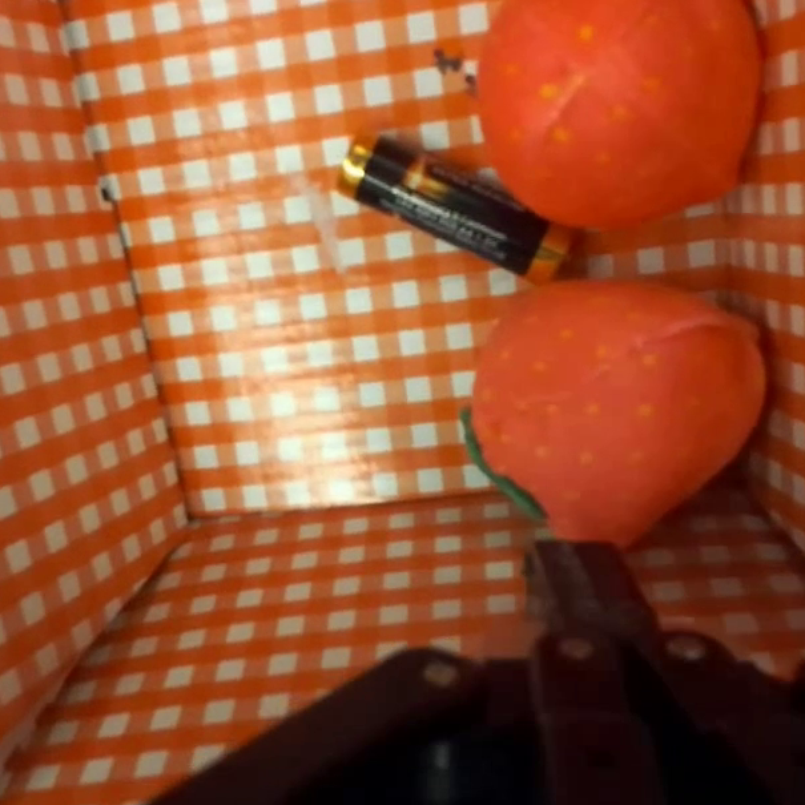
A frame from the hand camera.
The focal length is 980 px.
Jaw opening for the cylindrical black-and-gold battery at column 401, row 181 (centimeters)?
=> 1.5
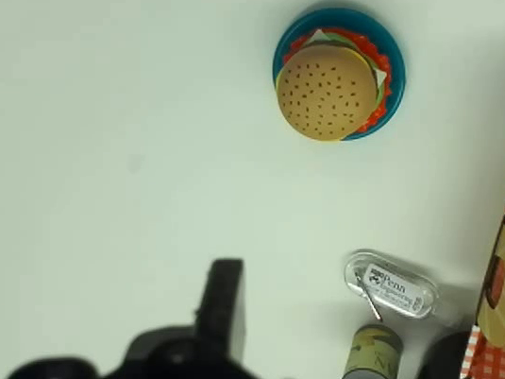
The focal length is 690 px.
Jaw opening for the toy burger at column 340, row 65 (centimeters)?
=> 9.4
